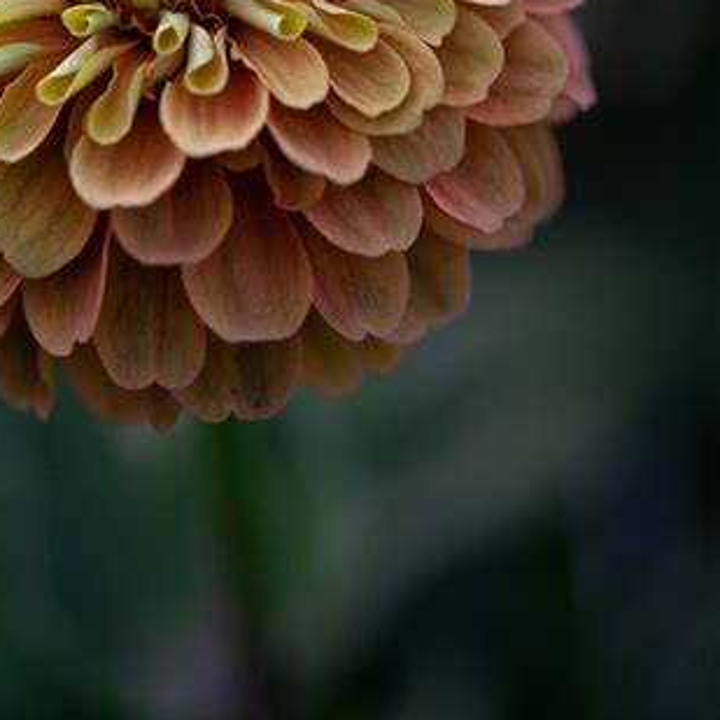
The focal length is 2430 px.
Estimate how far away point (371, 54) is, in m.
0.20
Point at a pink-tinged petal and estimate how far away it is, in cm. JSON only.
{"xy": [252, 273], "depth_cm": 19.7}
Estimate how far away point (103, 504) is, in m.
0.29
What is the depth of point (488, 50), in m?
0.20
